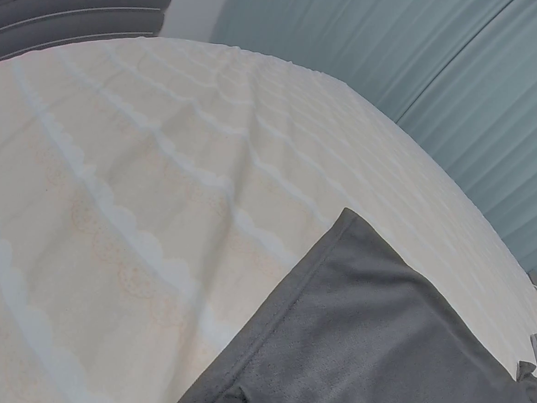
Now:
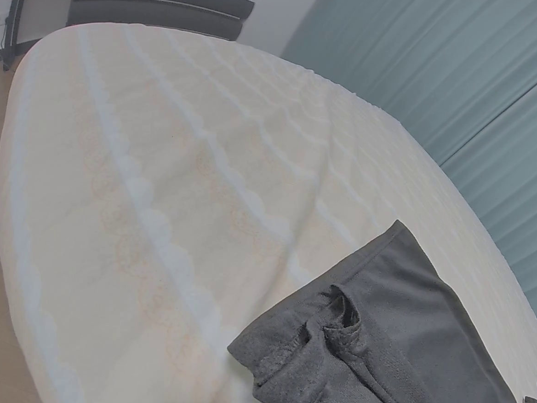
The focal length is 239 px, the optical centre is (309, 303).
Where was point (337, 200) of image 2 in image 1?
[265, 202]
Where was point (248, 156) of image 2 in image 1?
[140, 181]
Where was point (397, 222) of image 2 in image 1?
[345, 212]
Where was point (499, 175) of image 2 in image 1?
[460, 123]
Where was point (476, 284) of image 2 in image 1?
[451, 252]
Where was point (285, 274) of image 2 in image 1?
[196, 340]
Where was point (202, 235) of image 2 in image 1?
[87, 322]
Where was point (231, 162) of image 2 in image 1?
[117, 199]
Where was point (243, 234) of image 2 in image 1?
[136, 301]
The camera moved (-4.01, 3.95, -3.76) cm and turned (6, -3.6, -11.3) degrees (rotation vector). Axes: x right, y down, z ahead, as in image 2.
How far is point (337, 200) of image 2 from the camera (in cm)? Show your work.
Match in image 1: (265, 202)
Lens distortion: too large to triangulate
Depth by eye ≈ 24.3 cm
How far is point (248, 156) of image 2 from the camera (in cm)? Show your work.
Match in image 1: (140, 181)
Lens distortion: too large to triangulate
Depth by eye ≈ 19.5 cm
